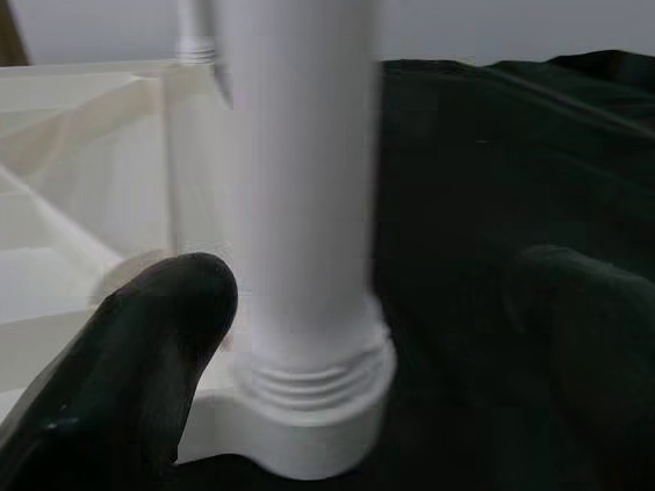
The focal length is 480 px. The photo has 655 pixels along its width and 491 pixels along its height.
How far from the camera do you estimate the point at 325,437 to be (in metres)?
0.124

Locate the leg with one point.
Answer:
(304,193)

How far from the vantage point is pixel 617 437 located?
66mm

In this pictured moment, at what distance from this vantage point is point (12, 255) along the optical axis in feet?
0.646

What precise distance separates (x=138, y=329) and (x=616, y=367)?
6.8 centimetres

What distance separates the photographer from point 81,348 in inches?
2.50

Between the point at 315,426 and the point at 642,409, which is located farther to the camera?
the point at 315,426

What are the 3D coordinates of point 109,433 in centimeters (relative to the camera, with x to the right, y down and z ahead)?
(-2.6, 2.2, 5.7)

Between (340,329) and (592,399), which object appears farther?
(340,329)

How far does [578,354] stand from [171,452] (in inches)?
2.59

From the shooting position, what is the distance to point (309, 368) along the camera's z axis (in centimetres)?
12.6

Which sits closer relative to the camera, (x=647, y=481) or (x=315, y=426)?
(x=647, y=481)

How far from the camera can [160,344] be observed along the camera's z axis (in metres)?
0.068

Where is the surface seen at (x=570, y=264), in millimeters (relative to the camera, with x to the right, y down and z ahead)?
(43, 3, 83)

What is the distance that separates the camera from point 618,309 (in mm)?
69

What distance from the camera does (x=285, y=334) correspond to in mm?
129

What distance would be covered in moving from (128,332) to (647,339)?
0.071 metres
